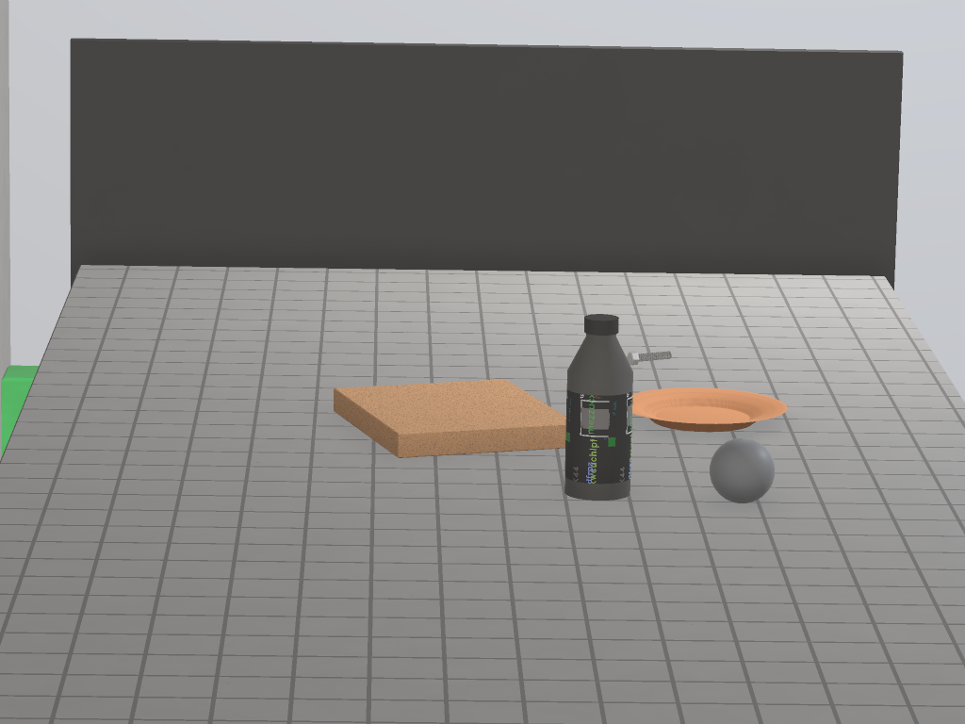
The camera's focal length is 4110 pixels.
Could you work out the distance between the bottle located at x=598, y=415 and the plate located at x=705, y=408 in m?

That's roughly 0.39 m.

Find the depth of the ball located at x=742, y=470. In m, please.

Its depth is about 3.53 m.

In this picture, how far from the camera is the spot at x=658, y=407 in m?

Roughly 3.91 m from the viewpoint.

What depth does the camera see the spot at x=165, y=527 at in m?

Estimated at 3.44 m.

What's the distance between the ball located at x=742, y=470 and the box located at x=451, y=418 in m?

Looks like 0.35 m.

